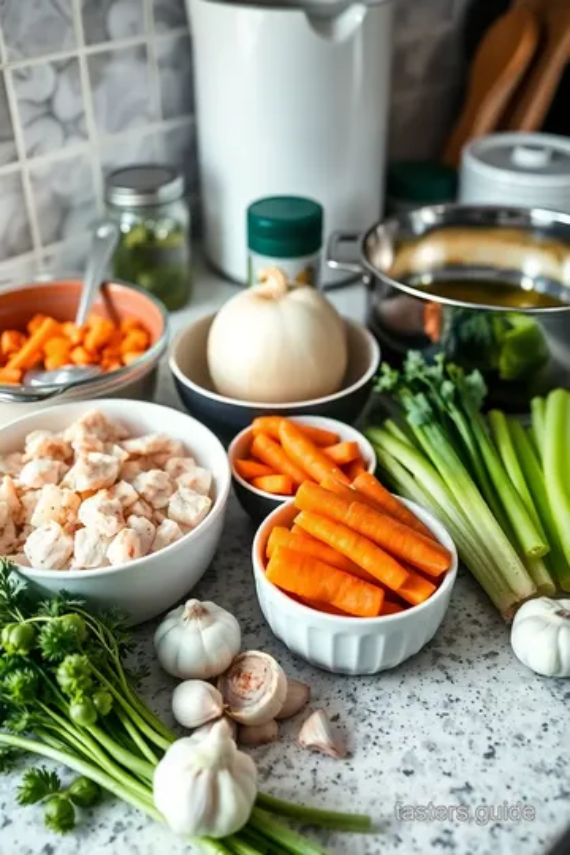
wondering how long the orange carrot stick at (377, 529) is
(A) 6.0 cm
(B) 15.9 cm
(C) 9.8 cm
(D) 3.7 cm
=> C
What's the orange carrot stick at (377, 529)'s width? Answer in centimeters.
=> 1.7 cm
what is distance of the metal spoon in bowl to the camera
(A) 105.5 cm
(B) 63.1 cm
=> A
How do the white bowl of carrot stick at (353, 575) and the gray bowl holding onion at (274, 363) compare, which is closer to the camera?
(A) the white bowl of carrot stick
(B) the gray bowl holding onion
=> A
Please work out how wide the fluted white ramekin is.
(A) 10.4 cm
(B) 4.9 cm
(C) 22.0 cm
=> A
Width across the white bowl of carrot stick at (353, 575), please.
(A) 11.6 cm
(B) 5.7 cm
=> A
